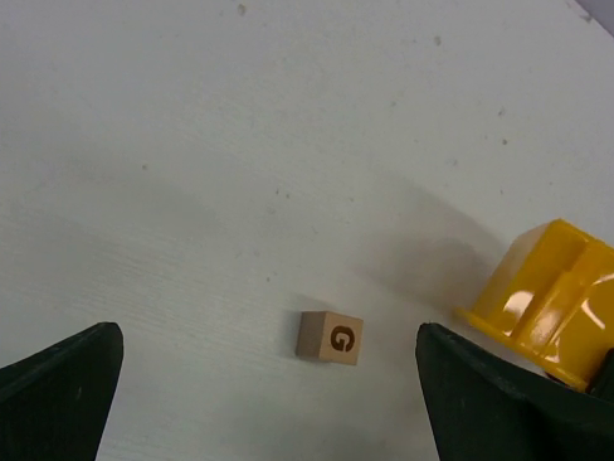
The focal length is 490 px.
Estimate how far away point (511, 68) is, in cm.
45.6
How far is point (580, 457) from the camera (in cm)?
6.4
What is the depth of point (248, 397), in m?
0.305
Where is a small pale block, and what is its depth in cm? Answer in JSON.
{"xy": [329, 338], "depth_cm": 30.4}
